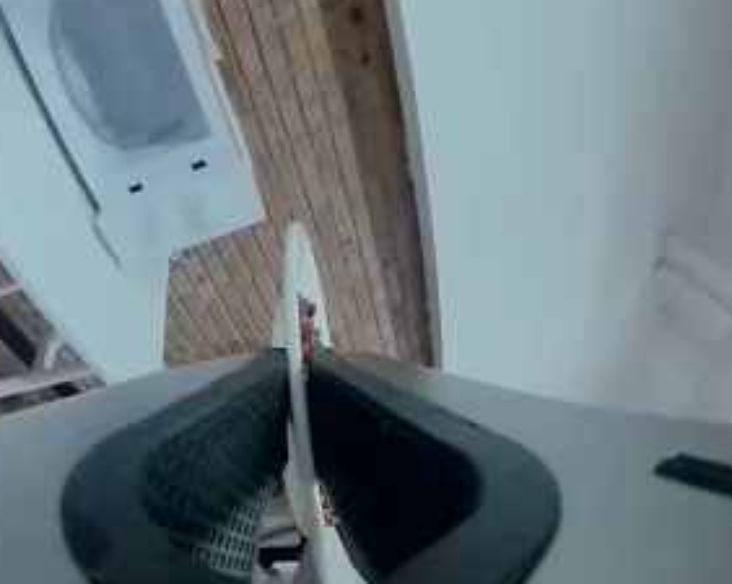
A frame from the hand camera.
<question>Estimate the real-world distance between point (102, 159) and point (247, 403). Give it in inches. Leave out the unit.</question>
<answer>21.9</answer>
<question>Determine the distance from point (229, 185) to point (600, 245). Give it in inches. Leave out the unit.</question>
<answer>55.2</answer>
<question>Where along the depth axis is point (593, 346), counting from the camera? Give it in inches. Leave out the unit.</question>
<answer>76.0</answer>
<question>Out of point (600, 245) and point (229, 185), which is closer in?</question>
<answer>point (229, 185)</answer>
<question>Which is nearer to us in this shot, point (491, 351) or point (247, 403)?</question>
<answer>point (247, 403)</answer>
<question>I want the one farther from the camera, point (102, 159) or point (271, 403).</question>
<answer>point (102, 159)</answer>
